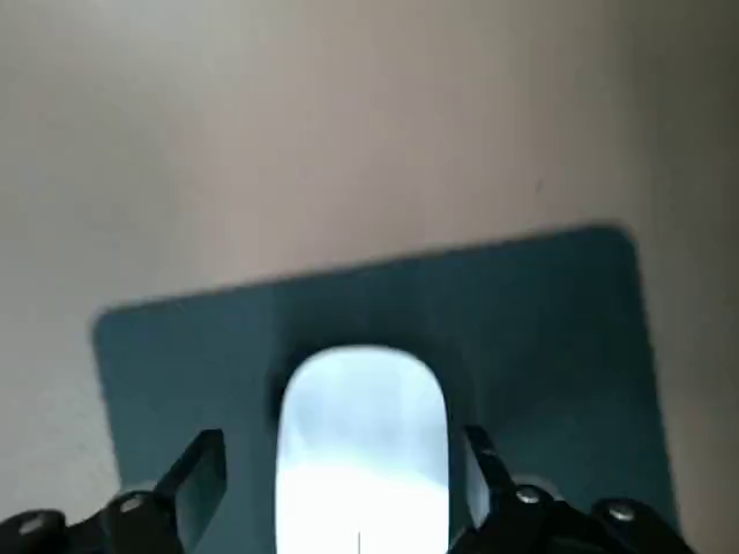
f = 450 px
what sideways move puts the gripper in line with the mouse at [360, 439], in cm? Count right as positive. +0.5
